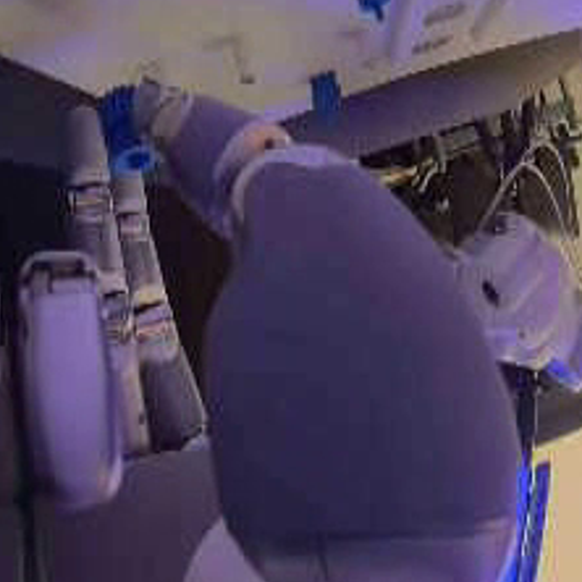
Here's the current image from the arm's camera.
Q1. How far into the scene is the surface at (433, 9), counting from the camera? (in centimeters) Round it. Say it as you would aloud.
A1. sixteen centimetres

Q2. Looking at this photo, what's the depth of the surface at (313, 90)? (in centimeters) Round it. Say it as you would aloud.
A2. twenty-three centimetres

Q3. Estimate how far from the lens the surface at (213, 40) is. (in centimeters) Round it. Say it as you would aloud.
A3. fifteen centimetres

